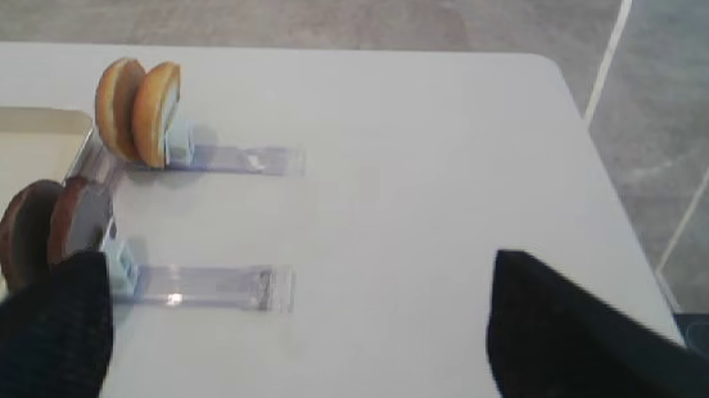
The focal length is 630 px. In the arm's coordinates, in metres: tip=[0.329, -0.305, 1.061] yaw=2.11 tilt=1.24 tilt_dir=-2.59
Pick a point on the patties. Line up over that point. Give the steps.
Patties: pixel (54, 234)
Spot straight below the gripper: below the image
Gap right in the image ~ -0.164 m
Gap up in the image ~ 0.202 m
Image right, in the arm's axes = (cos(yaw), sin(yaw)) = (cos(2.11), sin(2.11)) = (-0.513, 0.858)
Image up, in the arm's axes = (-sin(yaw), cos(yaw)) = (-0.858, -0.513)
Move = gap right * image right + gap up * image up = -0.164 * (-0.513, 0.858) + 0.202 * (-0.858, -0.513) = (-0.089, -0.244) m
New position = tip + move = (0.329, -0.305) + (-0.089, -0.244) = (0.240, -0.549) m
Distance to move = sqrt((-0.089)**2 + (-0.244)**2) = 0.260 m
Lined up already (within 0.02 m)? 0.260 >= 0.02, so no
